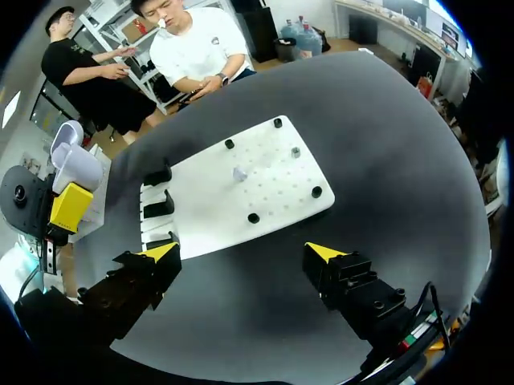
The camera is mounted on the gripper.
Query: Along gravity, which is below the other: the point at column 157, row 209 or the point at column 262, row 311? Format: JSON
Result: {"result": "point at column 262, row 311"}
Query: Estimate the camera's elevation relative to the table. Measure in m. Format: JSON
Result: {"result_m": 0.202}
